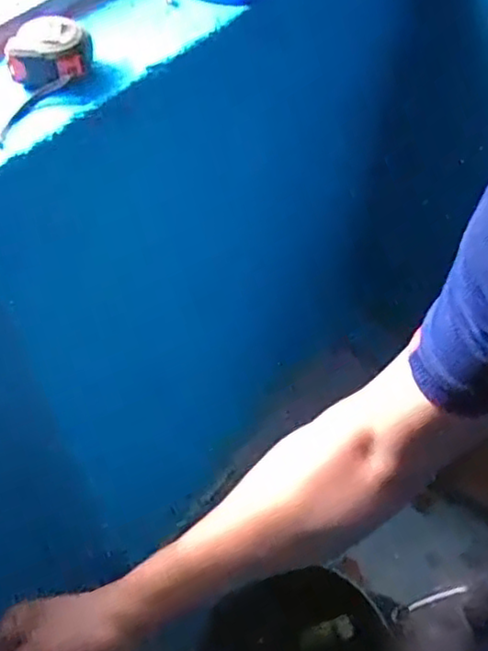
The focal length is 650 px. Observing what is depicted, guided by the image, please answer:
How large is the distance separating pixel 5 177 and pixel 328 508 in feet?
1.247

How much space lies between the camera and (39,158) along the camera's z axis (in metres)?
0.572

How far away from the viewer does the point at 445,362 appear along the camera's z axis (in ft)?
1.258

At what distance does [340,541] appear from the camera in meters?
0.504

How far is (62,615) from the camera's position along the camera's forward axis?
18.11 inches

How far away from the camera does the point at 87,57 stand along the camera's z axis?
1.913 feet

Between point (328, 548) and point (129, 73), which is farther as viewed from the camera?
point (129, 73)

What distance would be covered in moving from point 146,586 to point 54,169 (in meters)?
0.373

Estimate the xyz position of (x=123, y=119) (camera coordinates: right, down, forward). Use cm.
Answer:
(-12.0, -20.6, 64.5)

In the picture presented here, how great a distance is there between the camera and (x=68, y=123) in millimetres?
572

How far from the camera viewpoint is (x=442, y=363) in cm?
38.5

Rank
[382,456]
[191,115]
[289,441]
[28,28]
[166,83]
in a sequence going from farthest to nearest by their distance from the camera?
[191,115], [166,83], [28,28], [289,441], [382,456]

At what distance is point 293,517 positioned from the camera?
0.482m

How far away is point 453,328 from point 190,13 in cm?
49.3

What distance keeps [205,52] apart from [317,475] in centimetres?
48.0

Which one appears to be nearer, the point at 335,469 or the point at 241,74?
the point at 335,469

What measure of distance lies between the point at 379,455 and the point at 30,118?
0.409m

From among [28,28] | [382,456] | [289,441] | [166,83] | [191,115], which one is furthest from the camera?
[191,115]

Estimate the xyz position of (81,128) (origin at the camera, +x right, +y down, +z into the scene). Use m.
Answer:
(-0.148, -0.180, 0.591)

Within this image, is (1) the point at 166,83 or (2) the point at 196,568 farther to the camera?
(1) the point at 166,83

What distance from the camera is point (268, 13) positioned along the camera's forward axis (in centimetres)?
75.0

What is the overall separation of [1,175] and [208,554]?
1.151ft

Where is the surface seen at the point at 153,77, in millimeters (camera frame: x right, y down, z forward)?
(-88, -244, 635)
